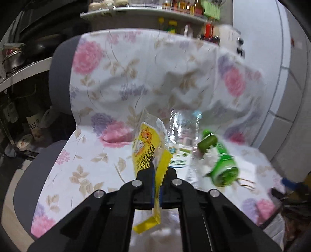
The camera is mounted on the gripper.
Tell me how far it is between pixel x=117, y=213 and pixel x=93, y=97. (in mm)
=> Roughly 324 mm.
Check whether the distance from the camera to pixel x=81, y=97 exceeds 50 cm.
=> No
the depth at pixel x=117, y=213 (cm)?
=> 5.1 cm, roughly.
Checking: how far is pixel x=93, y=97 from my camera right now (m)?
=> 0.300 m.
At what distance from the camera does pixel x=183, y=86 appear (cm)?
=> It's about 31.8 cm away.
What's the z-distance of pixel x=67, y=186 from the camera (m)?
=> 0.197 m from the camera.
